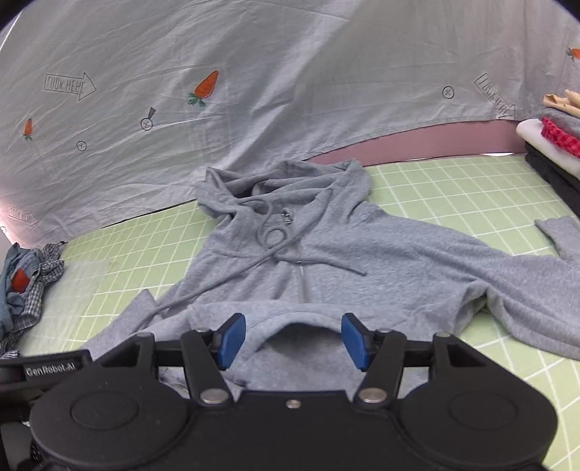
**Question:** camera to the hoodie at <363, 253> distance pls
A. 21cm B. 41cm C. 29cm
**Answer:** C

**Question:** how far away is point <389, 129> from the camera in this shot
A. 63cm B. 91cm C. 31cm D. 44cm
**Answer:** D

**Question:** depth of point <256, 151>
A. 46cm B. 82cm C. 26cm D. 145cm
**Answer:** A

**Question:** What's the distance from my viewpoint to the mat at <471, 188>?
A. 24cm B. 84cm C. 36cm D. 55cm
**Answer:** C

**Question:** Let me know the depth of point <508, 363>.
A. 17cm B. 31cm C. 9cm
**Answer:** A

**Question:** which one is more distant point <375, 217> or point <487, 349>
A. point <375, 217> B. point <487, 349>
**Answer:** A

